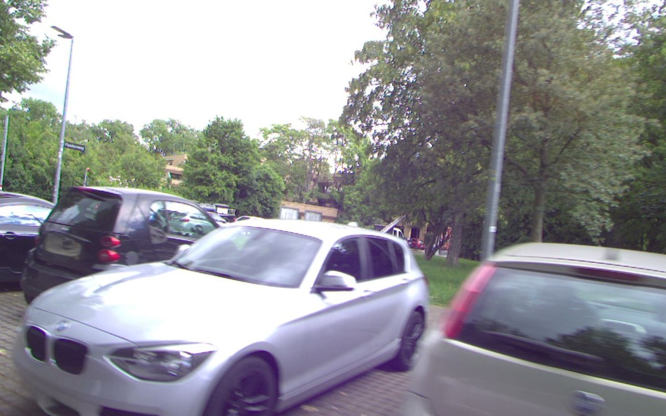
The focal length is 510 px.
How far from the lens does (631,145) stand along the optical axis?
1224 cm

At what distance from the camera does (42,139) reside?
38556 millimetres

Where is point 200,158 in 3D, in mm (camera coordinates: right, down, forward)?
(-12049, -4338, 46342)

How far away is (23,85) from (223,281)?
38.8 ft

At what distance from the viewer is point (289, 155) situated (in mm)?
74519

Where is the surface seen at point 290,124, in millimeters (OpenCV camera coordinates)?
(-6678, -12430, 79235)

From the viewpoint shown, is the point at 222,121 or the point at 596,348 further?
the point at 222,121

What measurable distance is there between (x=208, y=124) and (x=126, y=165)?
1935 centimetres

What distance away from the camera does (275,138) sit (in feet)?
244

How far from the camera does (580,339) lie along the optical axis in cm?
312

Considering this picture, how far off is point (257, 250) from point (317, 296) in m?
1.63

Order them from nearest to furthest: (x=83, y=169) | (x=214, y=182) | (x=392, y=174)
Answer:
(x=392, y=174)
(x=83, y=169)
(x=214, y=182)

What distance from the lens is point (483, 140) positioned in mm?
13033

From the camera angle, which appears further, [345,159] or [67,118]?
[345,159]

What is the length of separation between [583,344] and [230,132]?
153 feet

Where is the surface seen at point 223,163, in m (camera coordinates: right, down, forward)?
(-9.92, -3.85, 46.12)

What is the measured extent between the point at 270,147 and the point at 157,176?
20773mm

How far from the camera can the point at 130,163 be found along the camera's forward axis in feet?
205

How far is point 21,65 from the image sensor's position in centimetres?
1214

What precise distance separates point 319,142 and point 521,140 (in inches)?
2355

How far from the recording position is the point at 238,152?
47070 mm

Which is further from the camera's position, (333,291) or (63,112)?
(63,112)

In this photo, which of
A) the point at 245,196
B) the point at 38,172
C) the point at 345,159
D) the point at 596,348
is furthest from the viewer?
the point at 345,159
